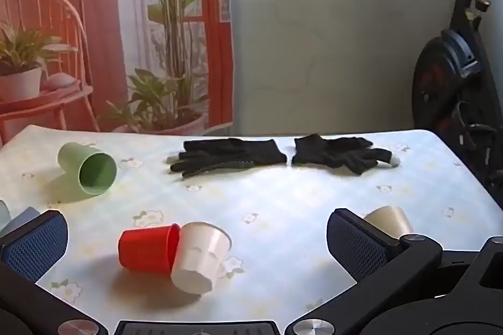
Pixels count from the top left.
If the screen darkens row by row starting at the top, which of the green cup near 88,166 or the beige cup near 389,219 goes dark first? the green cup
Which direction, right or left, must x grow across the image so that the red cup near 142,248 gets a smaller x than the beige cup near 389,219? right
Knock the white cup near 204,245 into the beige cup near 389,219: which way does the beige cup near 389,219 go on camera, left or right? right
If you read the photo like a line of English text, does the green cup near 88,166 come before or after the middle? before
If the green cup near 88,166 and the white cup near 204,245 traded places in a tray, with the green cup near 88,166 moving to where the white cup near 204,245 is, which way in the image would the green cup near 88,166 move, right or left? right
If a robot cleared objects in order of distance from the camera, farthest first, would the green cup near 88,166 be cleared before the beige cup near 389,219? yes
